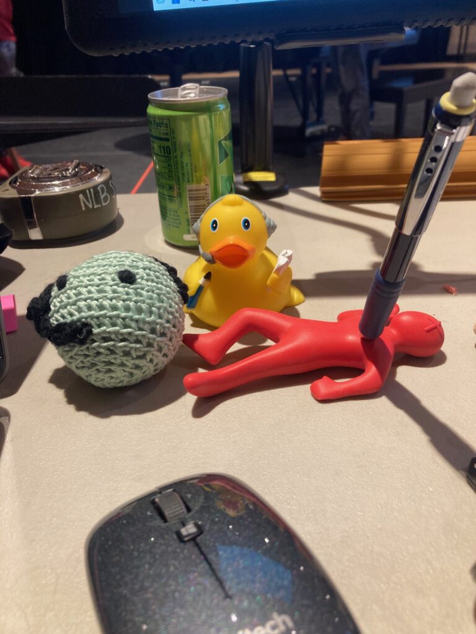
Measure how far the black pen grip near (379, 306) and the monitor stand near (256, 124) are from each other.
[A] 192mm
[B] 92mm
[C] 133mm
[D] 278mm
D
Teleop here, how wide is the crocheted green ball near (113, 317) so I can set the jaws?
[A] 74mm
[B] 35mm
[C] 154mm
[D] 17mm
A
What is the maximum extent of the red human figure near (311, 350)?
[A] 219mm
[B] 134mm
B
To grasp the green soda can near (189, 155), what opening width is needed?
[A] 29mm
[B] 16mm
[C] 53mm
C
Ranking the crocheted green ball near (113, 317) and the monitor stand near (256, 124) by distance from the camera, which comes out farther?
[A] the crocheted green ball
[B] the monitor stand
B
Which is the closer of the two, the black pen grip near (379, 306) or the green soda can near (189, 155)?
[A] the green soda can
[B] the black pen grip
B
